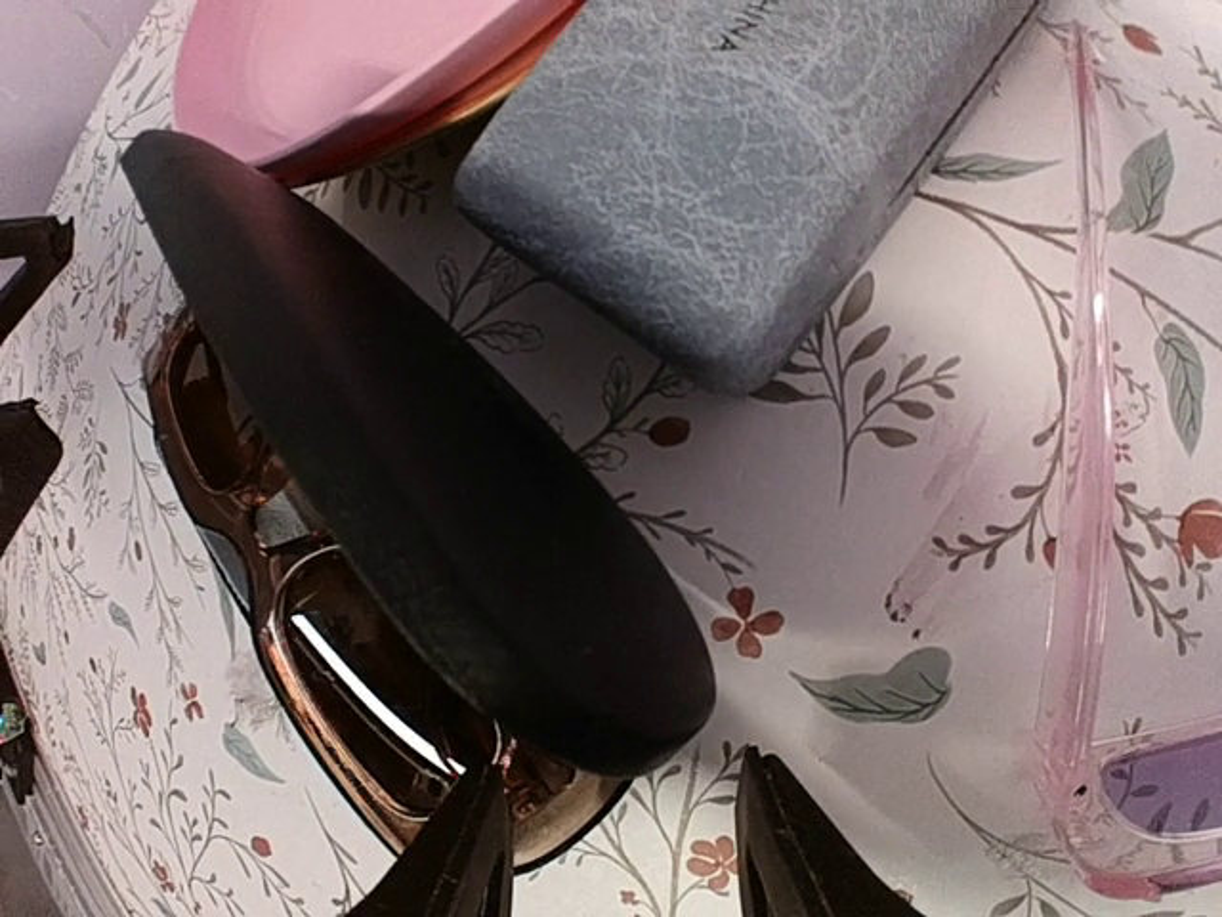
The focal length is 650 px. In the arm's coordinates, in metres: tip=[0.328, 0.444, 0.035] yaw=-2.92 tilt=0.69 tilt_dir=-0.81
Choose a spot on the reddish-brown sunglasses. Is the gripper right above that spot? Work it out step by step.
Reddish-brown sunglasses: at (316, 660)
Going straight down, the gripper lands at: (674, 744)
Error right in the picture ≈ -0.054 m
Error up in the picture ≈ 0.018 m
Picture right, in the arm's axes = (cos(yaw), sin(yaw)) = (cos(-2.92), sin(-2.92)) = (-0.976, -0.220)
Picture up, in the arm's axes = (-sin(yaw), cos(yaw)) = (0.220, -0.976)
Move = error right × picture right + error up × picture up = -0.054 × (-0.976, -0.220) + 0.018 × (0.220, -0.976) = (0.057, -0.006) m
New position = tip + move = (0.328, 0.444) + (0.057, -0.006) = (0.385, 0.438) m
Distance to move = √(0.057² + (-0.006)²) = 0.057 m
Lined up (within 0.02 m)? 0.057 ≥ 0.02, so no
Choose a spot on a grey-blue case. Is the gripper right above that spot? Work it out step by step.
Grey-blue case: at (736, 161)
Going straight down, the gripper lands at: (674, 744)
Error right in the picture ≈ 0.025 m
Error up in the picture ≈ 0.093 m
Picture right, in the arm's axes = (cos(yaw), sin(yaw)) = (cos(-2.92), sin(-2.92)) = (-0.976, -0.220)
Picture up, in the arm's axes = (-sin(yaw), cos(yaw)) = (0.220, -0.976)
Move = error right × picture right + error up × picture up = 0.025 × (-0.976, -0.220) + 0.093 × (0.220, -0.976) = (-0.004, -0.096) m
New position = tip + move = (0.328, 0.444) + (-0.004, -0.096) = (0.324, 0.348) m
Distance to move = √((-0.004)² + (-0.096)²) = 0.096 m
Lined up (within 0.02 m)? 0.096 ≥ 0.02, so no
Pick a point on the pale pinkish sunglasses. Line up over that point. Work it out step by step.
Pale pinkish sunglasses: at (1093, 480)
Going straight down, the gripper lands at: (674, 744)
Error right in the picture ≈ 0.079 m
Error up in the picture ≈ 0.046 m
Picture right, in the arm's axes = (cos(yaw), sin(yaw)) = (cos(-2.92), sin(-2.92)) = (-0.976, -0.220)
Picture up, in the arm's axes = (-sin(yaw), cos(yaw)) = (0.220, -0.976)
Move = error right × picture right + error up × picture up = 0.079 × (-0.976, -0.220) + 0.046 × (0.220, -0.976) = (-0.067, -0.062) m
New position = tip + move = (0.328, 0.444) + (-0.067, -0.062) = (0.261, 0.382) m
Distance to move = √((-0.067)² + (-0.062)²) = 0.091 m
Lined up before moving (within 0.02 m)? 0.091 ≥ 0.02, so no
